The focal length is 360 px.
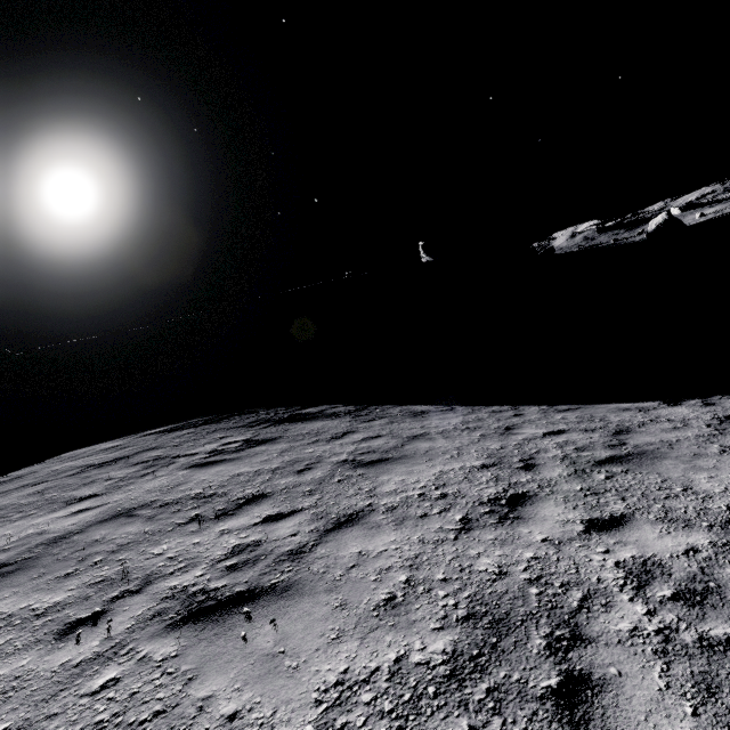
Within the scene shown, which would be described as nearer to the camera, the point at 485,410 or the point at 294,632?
the point at 294,632

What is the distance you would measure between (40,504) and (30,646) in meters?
5.92

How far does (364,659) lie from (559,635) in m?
1.38

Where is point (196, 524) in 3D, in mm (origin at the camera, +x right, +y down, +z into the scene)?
(-2550, 2411, 5531)

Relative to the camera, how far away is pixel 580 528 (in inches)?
155

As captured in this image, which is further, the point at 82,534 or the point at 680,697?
the point at 82,534

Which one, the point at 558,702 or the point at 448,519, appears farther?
the point at 448,519

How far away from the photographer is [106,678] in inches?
108

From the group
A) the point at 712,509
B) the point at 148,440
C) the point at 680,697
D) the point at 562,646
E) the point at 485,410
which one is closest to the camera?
the point at 680,697

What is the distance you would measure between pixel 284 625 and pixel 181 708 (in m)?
0.84

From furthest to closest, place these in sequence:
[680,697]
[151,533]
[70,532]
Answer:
[70,532], [151,533], [680,697]

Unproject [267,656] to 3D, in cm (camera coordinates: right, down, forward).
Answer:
(-73, 219, 274)

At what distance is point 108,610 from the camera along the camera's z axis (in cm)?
363

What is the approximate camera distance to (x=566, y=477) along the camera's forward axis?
5406mm

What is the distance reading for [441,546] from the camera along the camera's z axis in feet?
12.8

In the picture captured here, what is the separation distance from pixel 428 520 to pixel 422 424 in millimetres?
5546

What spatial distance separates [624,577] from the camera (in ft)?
10.1

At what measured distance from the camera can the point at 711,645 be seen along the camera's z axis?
233 centimetres

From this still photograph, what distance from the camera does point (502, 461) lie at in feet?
21.2

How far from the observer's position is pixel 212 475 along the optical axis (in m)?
7.77

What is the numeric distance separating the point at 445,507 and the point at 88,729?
12.6 ft

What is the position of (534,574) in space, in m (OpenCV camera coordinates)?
(1.52, 1.88, 3.28)

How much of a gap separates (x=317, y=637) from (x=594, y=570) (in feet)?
8.04
